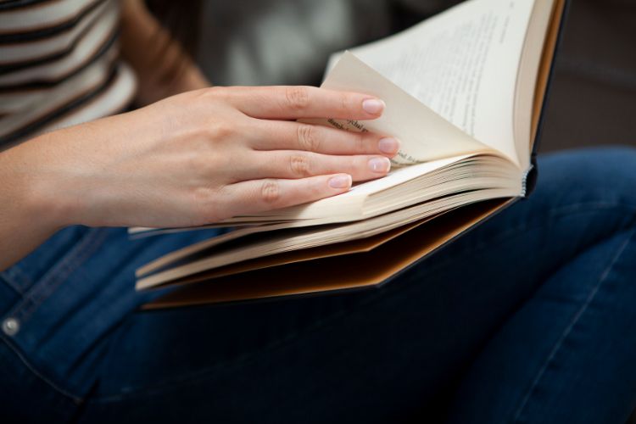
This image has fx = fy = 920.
the book page at (398,117) depth: 467 mm
